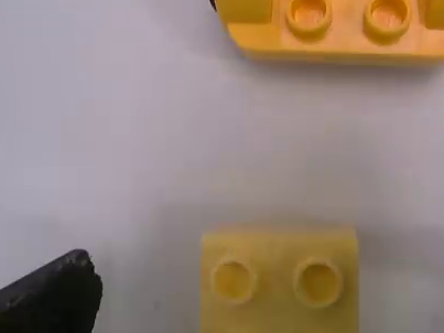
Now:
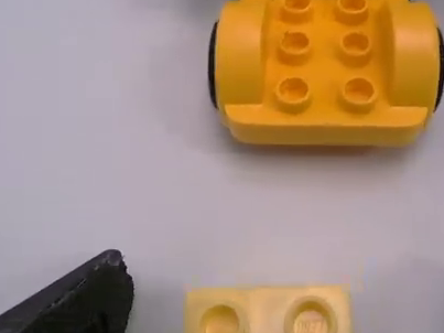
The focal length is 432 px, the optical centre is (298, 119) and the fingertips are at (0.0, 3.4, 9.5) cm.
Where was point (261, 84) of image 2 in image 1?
out of view
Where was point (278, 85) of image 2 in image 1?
[289, 2]
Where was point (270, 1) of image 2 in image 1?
out of view
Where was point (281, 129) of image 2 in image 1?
[294, 54]
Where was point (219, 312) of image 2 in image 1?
[231, 266]
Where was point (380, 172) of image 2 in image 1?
[407, 91]
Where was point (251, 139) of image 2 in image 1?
[258, 56]
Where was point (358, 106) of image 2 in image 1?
[387, 34]
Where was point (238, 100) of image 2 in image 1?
[242, 19]
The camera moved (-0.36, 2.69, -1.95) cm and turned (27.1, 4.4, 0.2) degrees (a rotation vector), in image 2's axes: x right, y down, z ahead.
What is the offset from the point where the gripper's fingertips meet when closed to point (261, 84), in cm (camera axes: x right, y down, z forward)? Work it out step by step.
Same point in image 1: out of view, so can't triangulate
Depth by eye ≈ 10.8 cm
Right of the camera = (x - centre x) · depth / focal length = (261 - 298) · 10.8 / 432 = -0.9 cm
Down from the camera = (y - centre y) · depth / focal length = (84 - 119) · 10.8 / 432 = -0.9 cm
Offset = (right, down, depth) - fingertips = (-0.9, -0.9, 10.8) - (0.0, 3.4, 9.5) = (-0.9, -4.3, 1.3) cm
Is that point where the fingertips would close? no
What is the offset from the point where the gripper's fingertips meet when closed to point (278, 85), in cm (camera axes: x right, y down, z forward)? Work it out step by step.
Same point in image 1: (289, 2)
Lens distortion: small
With the camera's turn undone = (289, 2) rotated by (-27.1, -4.4, -0.2) degrees = (255, 211)
Disparity in y = 211 - 85 = 126 px
Pixels from centre = 211 - 119 = 92 px
Depth = (focal length · move down - pixels from centre · move ahead) / disparity = (432 · 2.69 - 92 · (-1.95)) / 126 = (1162.08 - (-179.4)) / 126 = 1341.48 / 126 = 10.6 cm
Right of the camera = (x - centre x) · depth / focal length = (278 - 298) · 10.6 / 432 = -0.5 cm
Down from the camera = (y - centre y) · depth / focal length = (85 - 119) · 10.6 / 432 = -0.8 cm
Offset = (right, down, depth) - fingertips = (-0.5, -0.8, 10.6) - (0.0, 3.4, 9.5) = (-0.5, -4.2, 1.1) cm
Is that point where the fingertips would close? no
